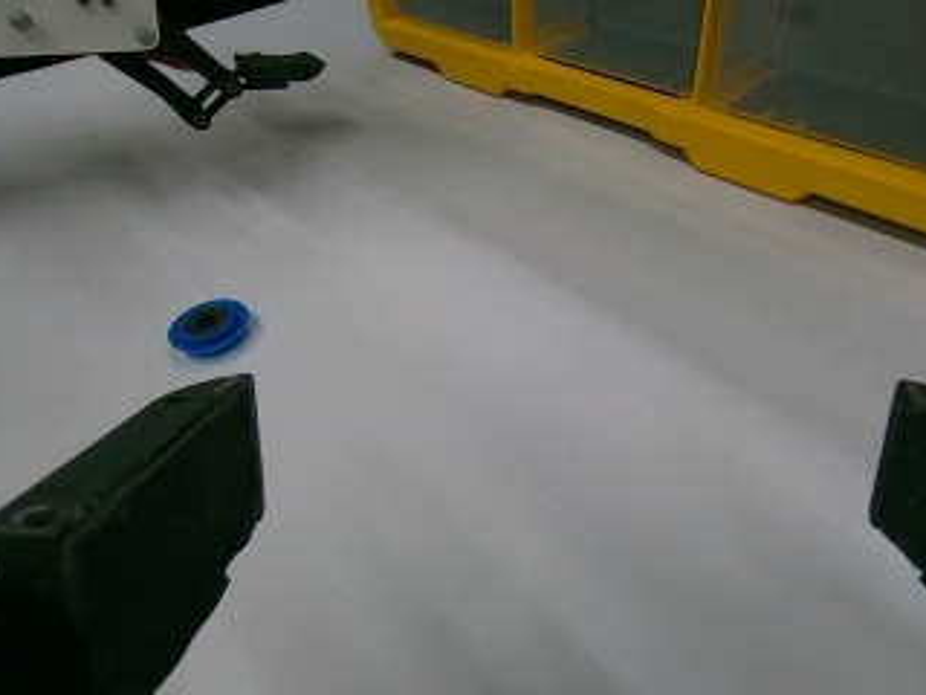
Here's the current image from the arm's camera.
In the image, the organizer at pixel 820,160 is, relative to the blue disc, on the right.
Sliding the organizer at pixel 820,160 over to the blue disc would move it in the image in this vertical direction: down.
